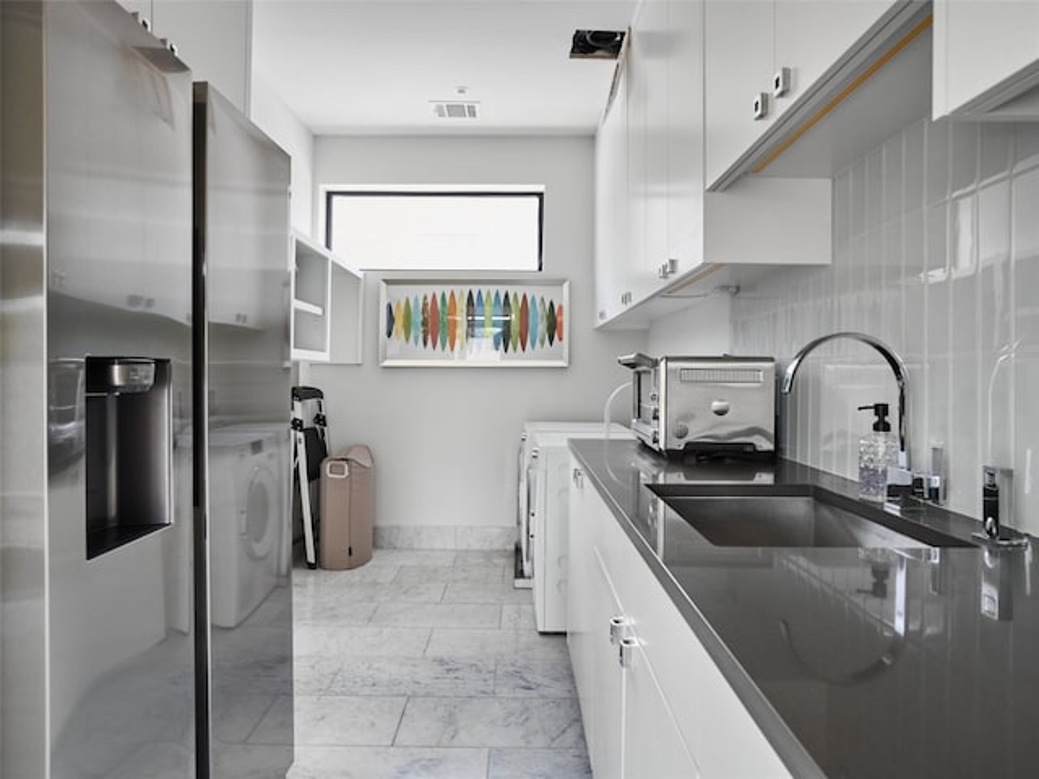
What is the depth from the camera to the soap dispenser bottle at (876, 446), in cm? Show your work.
Edge pixels: (879, 402), (879, 502)
True size across the line of sight ≈ 20.8 cm
Apparent size = 502 − 402 = 100 px
Focal length ≈ 690 px
Distance = focal length × true size / apparent size = 690 × 20.8 / 100 = 143.5 cm
